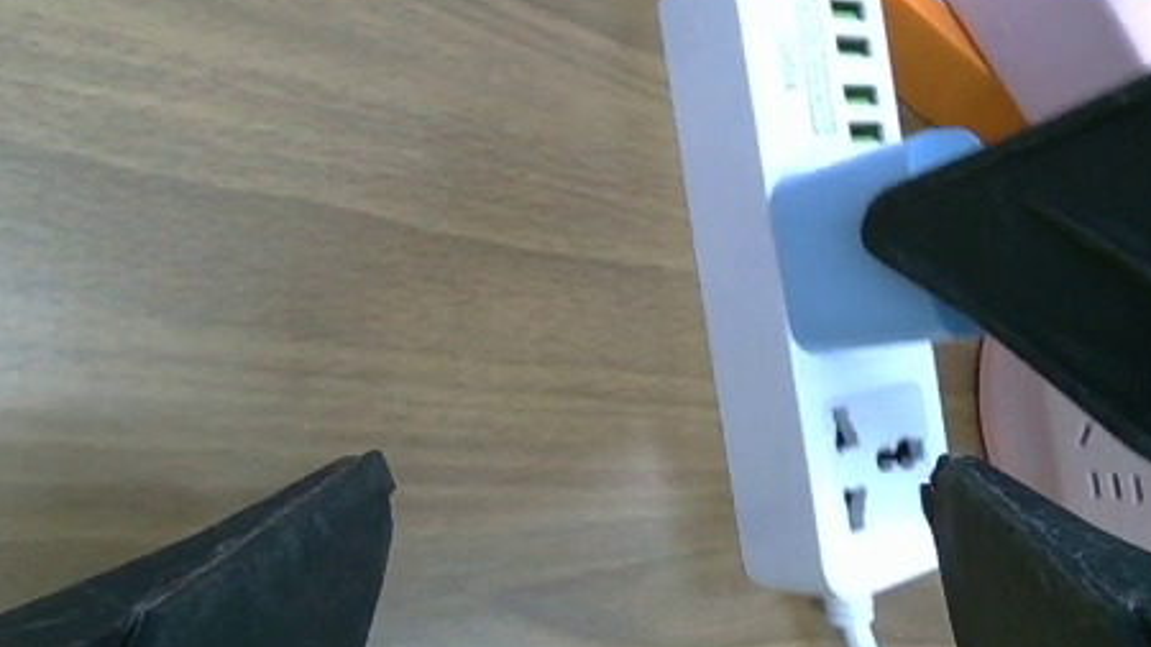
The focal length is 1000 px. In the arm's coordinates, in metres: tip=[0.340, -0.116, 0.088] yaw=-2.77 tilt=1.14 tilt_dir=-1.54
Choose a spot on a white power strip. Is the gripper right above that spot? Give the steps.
White power strip: at (776, 31)
Spot straight below the gripper: (457, 485)
Error right in the picture: about 0.058 m
Error up in the picture: about 0.103 m
Picture right, in the arm's axes = (cos(yaw), sin(yaw)) = (cos(-2.77), sin(-2.77)) = (-0.932, -0.363)
Picture up, in the arm's axes = (-sin(yaw), cos(yaw)) = (0.363, -0.932)
Move = error right * picture right + error up * picture up = 0.058 * (-0.932, -0.363) + 0.103 * (0.363, -0.932) = (-0.017, -0.117) m
Goal = tip + move = (0.340, -0.116) + (-0.017, -0.117) = (0.323, -0.233) m
Length of the move = sqrt((-0.017)^2 + (-0.117)^2) = 0.118 m
Lined up (within 0.02 m)? 0.118 >= 0.02, so no
